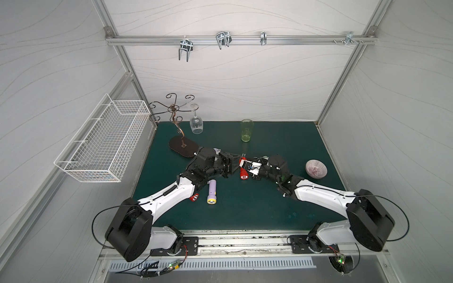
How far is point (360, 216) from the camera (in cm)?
43.3
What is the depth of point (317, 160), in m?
0.976
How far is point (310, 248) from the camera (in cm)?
73.8
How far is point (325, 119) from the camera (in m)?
1.223
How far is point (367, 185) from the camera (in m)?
0.673
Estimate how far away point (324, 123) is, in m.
1.230
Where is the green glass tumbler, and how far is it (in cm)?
(247, 125), 106.9 cm
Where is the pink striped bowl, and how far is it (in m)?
(316, 169), 0.984 m
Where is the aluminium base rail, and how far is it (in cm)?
(215, 244), 76.2 cm
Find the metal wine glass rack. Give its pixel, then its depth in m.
(185, 146), 1.086 m
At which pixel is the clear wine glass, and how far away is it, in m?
(197, 124), 0.914 m
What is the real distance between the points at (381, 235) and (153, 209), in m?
0.579
